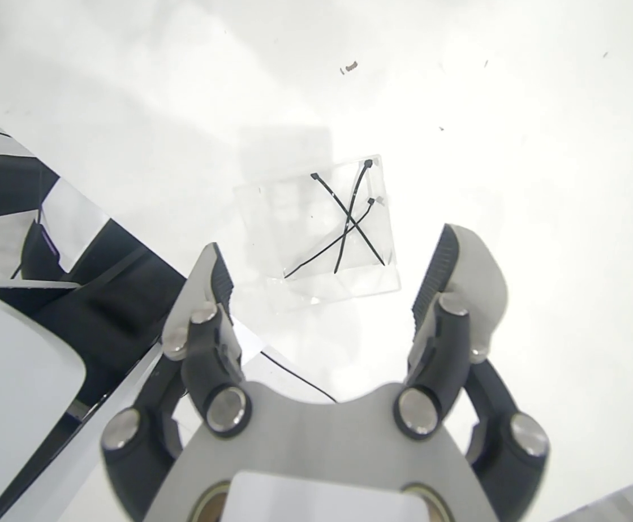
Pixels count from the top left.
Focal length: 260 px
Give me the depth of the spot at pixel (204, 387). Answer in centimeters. About 7.1 cm.
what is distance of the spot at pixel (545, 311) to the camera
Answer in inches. About 8.6 in.
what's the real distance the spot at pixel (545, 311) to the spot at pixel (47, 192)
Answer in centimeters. About 85.0 cm.
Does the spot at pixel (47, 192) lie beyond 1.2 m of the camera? No.
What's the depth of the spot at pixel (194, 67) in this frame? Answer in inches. About 6.2 in.
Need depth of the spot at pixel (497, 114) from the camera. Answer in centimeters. About 16.1 cm.
